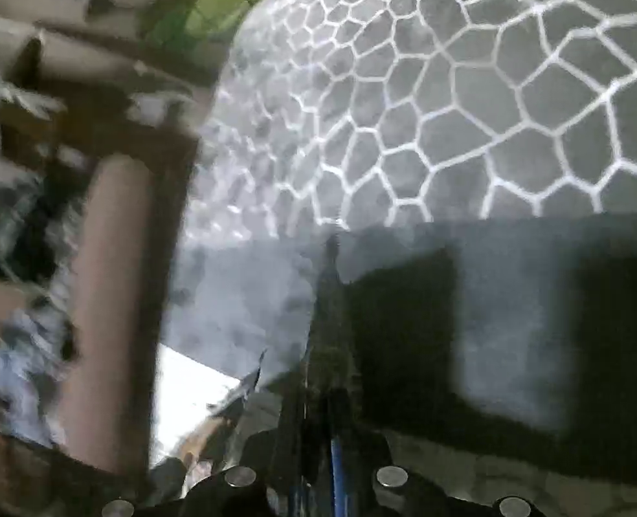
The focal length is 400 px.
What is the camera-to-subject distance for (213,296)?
0.272 meters

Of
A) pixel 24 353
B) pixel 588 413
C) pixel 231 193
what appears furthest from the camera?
pixel 24 353

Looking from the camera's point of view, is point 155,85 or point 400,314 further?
point 155,85

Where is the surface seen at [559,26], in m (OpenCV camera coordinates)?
(0.096, -0.096, 0.119)

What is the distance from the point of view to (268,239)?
0.234 meters

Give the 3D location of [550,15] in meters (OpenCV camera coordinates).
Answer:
(0.096, -0.104, 0.123)

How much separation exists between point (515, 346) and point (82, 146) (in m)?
0.892

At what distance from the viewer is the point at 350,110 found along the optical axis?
0.204m

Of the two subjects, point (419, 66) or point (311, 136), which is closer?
point (419, 66)

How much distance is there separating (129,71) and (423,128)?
1.324m

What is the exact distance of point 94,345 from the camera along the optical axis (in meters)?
0.661

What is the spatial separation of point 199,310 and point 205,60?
1.198m

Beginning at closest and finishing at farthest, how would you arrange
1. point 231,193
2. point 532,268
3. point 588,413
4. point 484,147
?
point 588,413
point 532,268
point 484,147
point 231,193

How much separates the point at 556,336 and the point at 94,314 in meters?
0.761

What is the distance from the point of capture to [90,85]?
114.6 centimetres

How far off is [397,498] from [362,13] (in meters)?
0.252

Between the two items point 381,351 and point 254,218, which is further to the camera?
point 254,218

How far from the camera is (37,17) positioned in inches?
43.37

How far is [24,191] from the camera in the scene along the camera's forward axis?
756 millimetres

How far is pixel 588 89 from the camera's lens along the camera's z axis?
10.9cm

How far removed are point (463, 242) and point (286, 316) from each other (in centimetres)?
10.2

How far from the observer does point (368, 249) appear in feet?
0.570

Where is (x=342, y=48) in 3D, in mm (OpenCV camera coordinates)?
(15, -131, 223)
